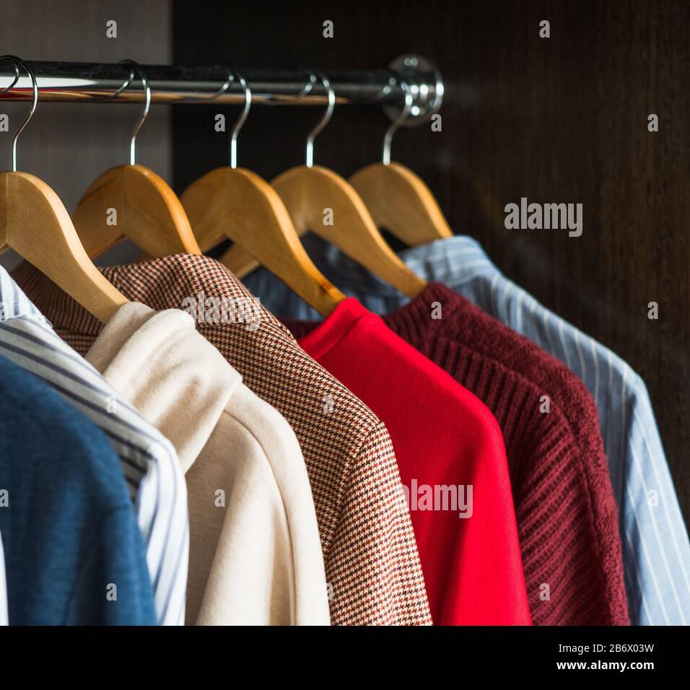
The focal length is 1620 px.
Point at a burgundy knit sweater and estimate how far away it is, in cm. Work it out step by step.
Pixel: (536, 455)
Edge pixels: (443, 286), (618, 623)
Size in pixels = √((618 - 443)² + (623 - 286)²) = 380 px
Actual size ≈ 27.7 cm
Depth = focal length · actual size / size in pixels = 1620 · 27.7 / 380 = 118.1 cm
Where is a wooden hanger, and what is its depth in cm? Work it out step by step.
Pixel: (40, 228)
Edge pixels: (1, 57), (102, 320)
Size in pixels = √((102 - 1)² + (320 - 57)²) = 282 px
Actual size ≈ 20.3 cm
Depth = focal length · actual size / size in pixels = 1620 · 20.3 / 282 = 116.6 cm
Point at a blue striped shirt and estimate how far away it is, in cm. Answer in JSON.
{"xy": [76, 385], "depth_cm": 101.4}
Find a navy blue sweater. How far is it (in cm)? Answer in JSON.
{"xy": [20, 461], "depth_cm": 95.3}
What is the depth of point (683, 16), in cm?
120.7
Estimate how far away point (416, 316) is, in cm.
128.6
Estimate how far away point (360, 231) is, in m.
1.342
